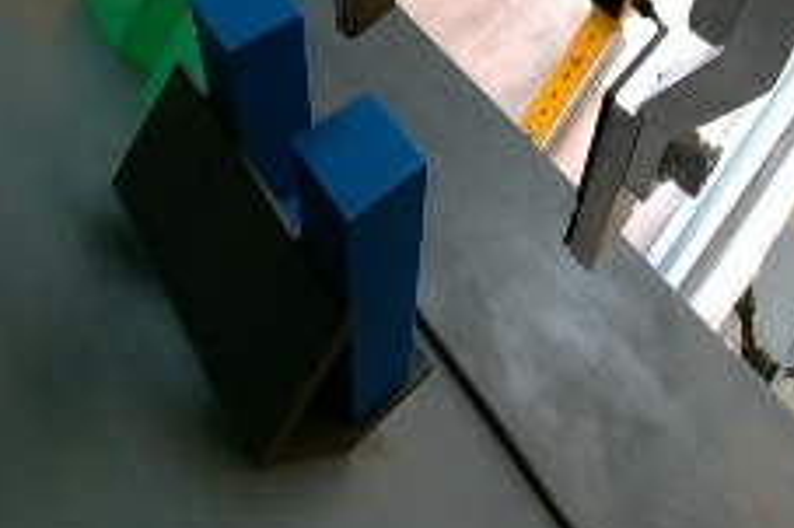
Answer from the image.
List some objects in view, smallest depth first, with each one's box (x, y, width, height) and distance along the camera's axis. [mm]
1. blue block: [294, 94, 133, 329], 159 mm
2. black block holder: [115, 66, 315, 399], 183 mm

